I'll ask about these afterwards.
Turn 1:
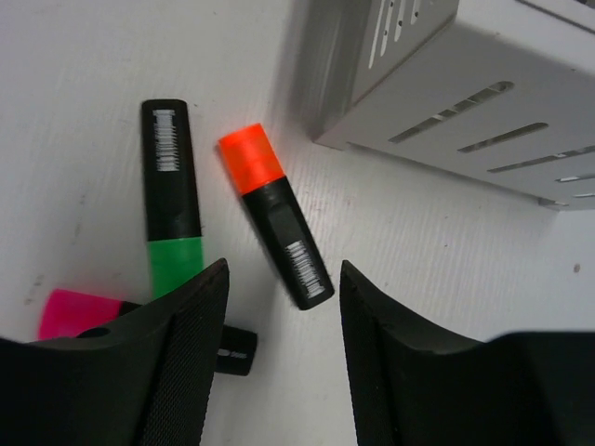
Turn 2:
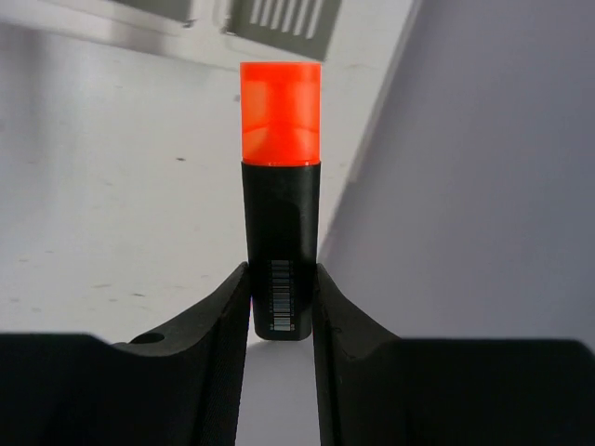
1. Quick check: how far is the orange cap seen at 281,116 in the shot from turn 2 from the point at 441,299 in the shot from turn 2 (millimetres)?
about 434mm
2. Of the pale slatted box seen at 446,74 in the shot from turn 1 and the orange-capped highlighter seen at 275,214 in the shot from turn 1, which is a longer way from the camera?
the orange-capped highlighter
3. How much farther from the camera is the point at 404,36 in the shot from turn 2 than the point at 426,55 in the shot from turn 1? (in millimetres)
359mm
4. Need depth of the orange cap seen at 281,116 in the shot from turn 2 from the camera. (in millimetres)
about 113mm
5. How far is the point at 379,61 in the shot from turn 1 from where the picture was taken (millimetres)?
about 149mm
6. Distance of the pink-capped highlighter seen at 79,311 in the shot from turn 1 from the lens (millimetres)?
about 174mm
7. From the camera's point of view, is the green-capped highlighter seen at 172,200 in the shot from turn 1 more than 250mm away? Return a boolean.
false
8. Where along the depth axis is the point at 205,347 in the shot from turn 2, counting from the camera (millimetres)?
about 69mm
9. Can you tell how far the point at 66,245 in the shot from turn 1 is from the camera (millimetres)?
about 185mm
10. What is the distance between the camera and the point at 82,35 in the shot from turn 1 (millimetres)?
about 188mm
